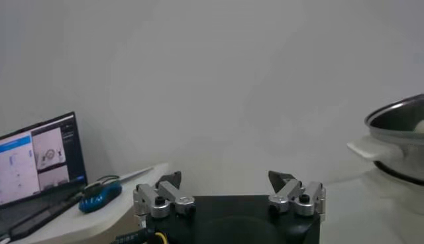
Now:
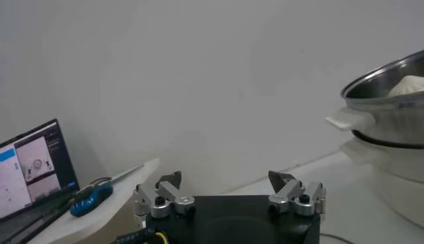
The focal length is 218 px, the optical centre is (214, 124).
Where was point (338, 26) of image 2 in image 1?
[364, 51]
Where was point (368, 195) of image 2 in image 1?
[384, 230]
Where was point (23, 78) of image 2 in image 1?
[48, 69]
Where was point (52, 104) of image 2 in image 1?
[71, 97]
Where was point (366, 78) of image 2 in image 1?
[393, 107]
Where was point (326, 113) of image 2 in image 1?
[344, 138]
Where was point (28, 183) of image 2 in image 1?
[39, 172]
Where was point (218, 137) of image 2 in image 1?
[230, 149]
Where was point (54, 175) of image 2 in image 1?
[65, 166]
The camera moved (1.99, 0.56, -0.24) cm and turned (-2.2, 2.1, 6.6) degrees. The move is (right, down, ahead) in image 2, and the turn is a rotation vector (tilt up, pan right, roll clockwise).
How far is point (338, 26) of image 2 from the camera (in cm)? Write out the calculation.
Same point in image 1: (364, 51)
Lens distortion: small
Without the rotation = (364, 51) rotated by (2.2, -2.1, -6.6) degrees = (345, 27)
Shift in x = 345 - 338 = 7 px, too small to triangulate
Depth ~ 59.8 cm
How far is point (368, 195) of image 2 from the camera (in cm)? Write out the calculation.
Same point in image 1: (384, 230)
Lens distortion: small
Without the rotation = (384, 230) rotated by (2.2, -2.1, -6.6) degrees = (379, 198)
Shift in x = 379 - 368 = 11 px
Pixels from centre = 379 - 214 = 165 px
Depth = (focal length * move right - pixels from centre * move ahead) / shift = (218 * 1.99 - 165 * (-0.24)) / 11 = (433.82 - (-39.6)) / 11 = 473.42 / 11 = 43.0 cm
